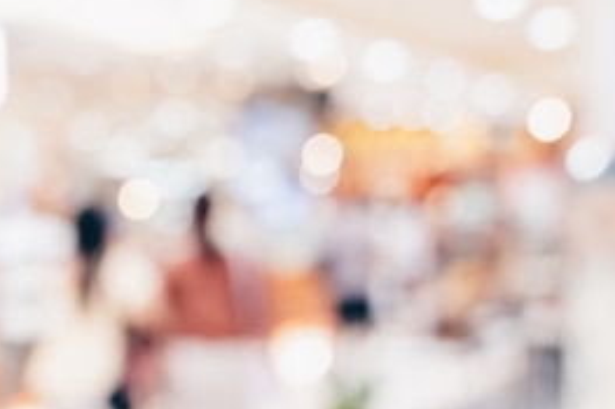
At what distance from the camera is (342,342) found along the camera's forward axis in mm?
10912

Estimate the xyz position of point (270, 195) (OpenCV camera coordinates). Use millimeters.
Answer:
(-529, -129, 16541)

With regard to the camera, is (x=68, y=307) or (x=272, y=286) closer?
(x=68, y=307)

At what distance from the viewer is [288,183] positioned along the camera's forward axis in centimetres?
1667

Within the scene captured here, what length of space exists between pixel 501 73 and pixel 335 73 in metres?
2.58

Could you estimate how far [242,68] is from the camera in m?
14.9

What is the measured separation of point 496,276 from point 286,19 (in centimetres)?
393

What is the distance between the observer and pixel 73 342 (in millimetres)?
4781

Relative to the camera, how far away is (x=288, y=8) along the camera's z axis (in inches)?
419

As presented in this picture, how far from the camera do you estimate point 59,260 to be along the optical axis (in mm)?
9907

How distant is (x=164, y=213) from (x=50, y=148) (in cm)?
232

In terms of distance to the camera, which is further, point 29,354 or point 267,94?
point 267,94

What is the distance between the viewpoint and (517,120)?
69.3 ft

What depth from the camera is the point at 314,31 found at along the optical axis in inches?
479

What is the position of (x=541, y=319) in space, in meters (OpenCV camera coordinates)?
(1.50, 0.75, 7.90)

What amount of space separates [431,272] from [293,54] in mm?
3029

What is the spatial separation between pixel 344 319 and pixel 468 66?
635cm

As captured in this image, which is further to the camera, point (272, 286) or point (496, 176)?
point (496, 176)

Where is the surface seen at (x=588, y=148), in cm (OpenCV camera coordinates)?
(73, -15, 323)

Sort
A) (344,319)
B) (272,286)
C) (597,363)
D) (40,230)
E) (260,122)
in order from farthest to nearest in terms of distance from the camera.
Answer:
(260,122)
(272,286)
(344,319)
(40,230)
(597,363)

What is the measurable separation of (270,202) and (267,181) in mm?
324

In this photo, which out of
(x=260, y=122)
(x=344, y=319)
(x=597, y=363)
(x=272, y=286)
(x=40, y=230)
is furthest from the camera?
(x=260, y=122)

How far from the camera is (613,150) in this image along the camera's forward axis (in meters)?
3.08
